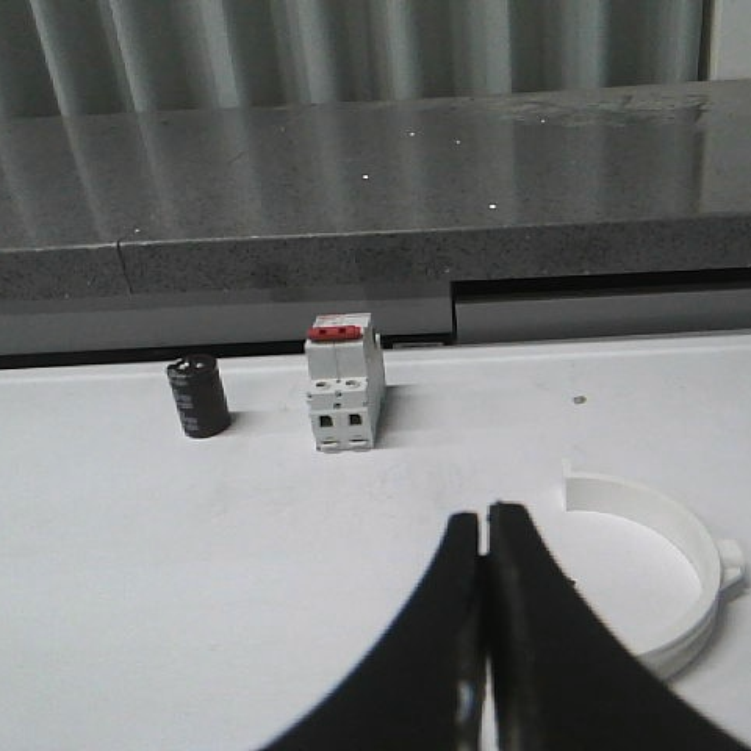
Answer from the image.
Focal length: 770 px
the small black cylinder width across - 2.9 cm
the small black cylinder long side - 5.3 cm
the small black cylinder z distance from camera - 47.5 cm
